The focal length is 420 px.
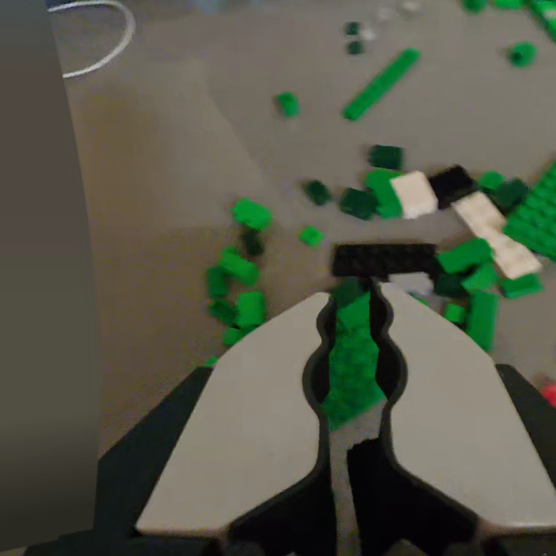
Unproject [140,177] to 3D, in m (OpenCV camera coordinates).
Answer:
(-0.073, -0.054, 0.270)

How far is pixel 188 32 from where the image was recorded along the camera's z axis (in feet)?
1.087

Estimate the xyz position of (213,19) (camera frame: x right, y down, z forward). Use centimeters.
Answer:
(-3.8, -17.6, 33.2)

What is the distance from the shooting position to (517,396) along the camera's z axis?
77 mm

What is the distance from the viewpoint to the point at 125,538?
0.064 m

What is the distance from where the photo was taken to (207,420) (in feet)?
0.273

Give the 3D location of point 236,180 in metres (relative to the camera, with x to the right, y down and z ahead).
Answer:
(-0.019, -0.052, 0.250)

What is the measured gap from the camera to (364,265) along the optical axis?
0.194 meters

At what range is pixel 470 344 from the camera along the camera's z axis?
9.3 cm

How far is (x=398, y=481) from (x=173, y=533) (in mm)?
35

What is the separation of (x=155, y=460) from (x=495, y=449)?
6.0 cm

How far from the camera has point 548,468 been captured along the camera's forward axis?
6.1cm

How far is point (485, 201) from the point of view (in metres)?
0.196

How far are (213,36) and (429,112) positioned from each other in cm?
16.5

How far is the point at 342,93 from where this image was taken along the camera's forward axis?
264 millimetres
